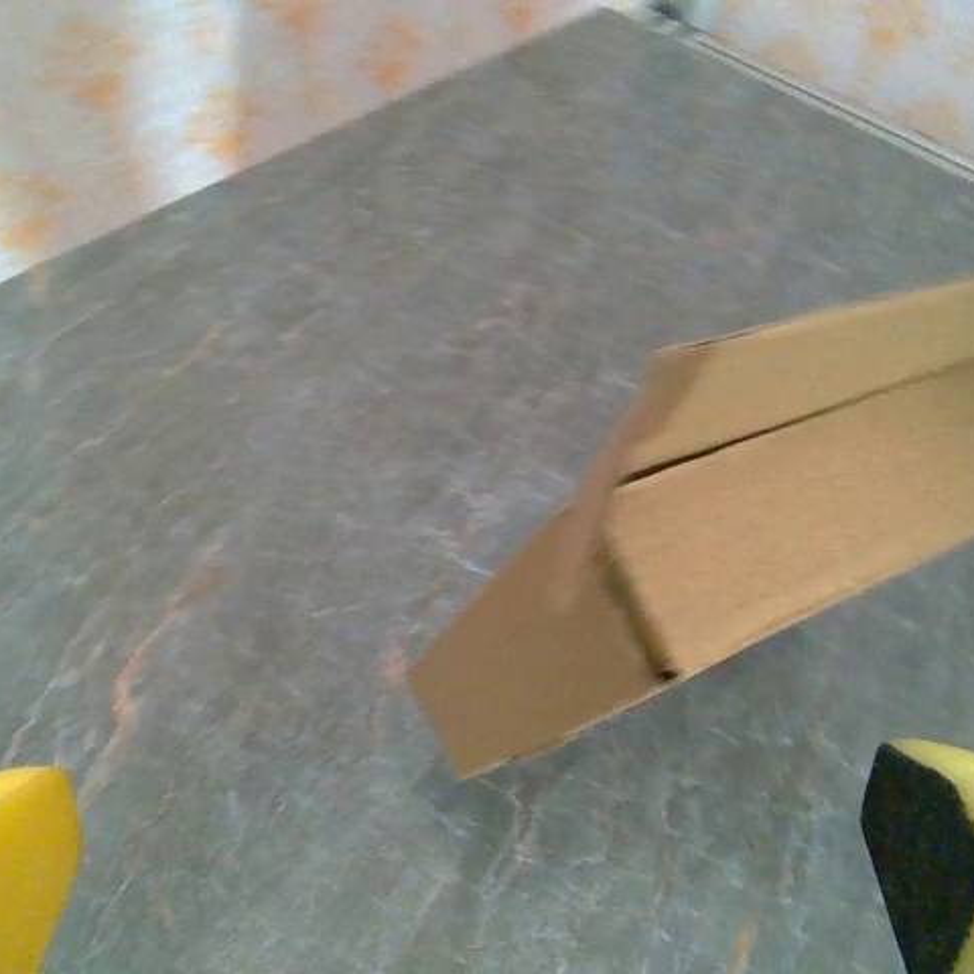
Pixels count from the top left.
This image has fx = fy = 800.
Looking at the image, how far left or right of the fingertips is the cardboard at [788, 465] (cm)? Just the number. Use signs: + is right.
+7.0
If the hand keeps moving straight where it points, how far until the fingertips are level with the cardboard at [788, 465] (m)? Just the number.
0.091
